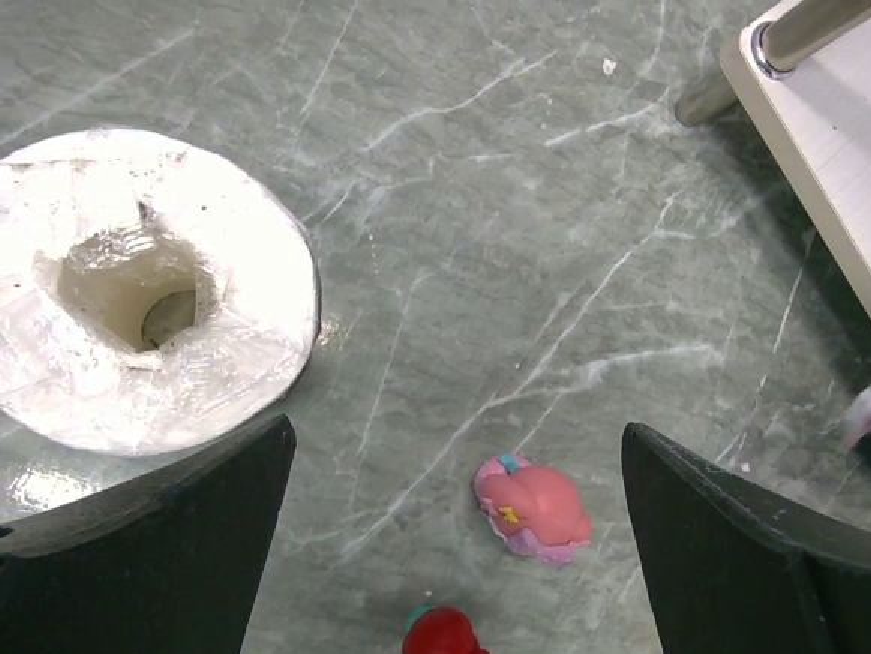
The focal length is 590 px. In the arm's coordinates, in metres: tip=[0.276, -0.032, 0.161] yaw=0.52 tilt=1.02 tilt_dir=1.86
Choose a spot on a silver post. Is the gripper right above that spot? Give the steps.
Silver post: at (814, 23)
Going straight down, the gripper lands at: (358, 426)
Gap right in the picture ≈ 0.190 m
Gap up in the picture ≈ 0.192 m
Picture right, in the arm's axes = (cos(yaw), sin(yaw)) = (cos(0.52), sin(0.52)) = (0.868, 0.497)
Picture up, in the arm's axes = (-sin(yaw), cos(yaw)) = (-0.497, 0.868)
Move = gap right × picture right + gap up × picture up = 0.190 × (0.868, 0.497) + 0.192 × (-0.497, 0.868) = (0.069, 0.261) m
New position = tip + move = (0.276, -0.032) + (0.069, 0.261) = (0.345, 0.229) m
Length of the move = √(0.069² + 0.261²) = 0.270 m
Lined up (within 0.02 m)? 0.270 ≥ 0.02, so no
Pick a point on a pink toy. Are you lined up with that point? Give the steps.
Pink toy: at (531, 503)
Going straight down, the gripper lands at: (358, 426)
Gap right in the picture ≈ 0.068 m
Gap up in the picture ≈ -0.032 m
Picture right, in the arm's axes = (cos(yaw), sin(yaw)) = (cos(0.52), sin(0.52)) = (0.868, 0.497)
Picture up, in the arm's axes = (-sin(yaw), cos(yaw)) = (-0.497, 0.868)
Move = gap right × picture right + gap up × picture up = 0.068 × (0.868, 0.497) + (-0.032) × (-0.497, 0.868) = (0.075, 0.006) m
New position = tip + move = (0.276, -0.032) + (0.075, 0.006) = (0.351, -0.026) m
Length of the move = √(0.075² + 0.006²) = 0.075 m
Lined up (within 0.02 m)? 0.075 ≥ 0.02, so no
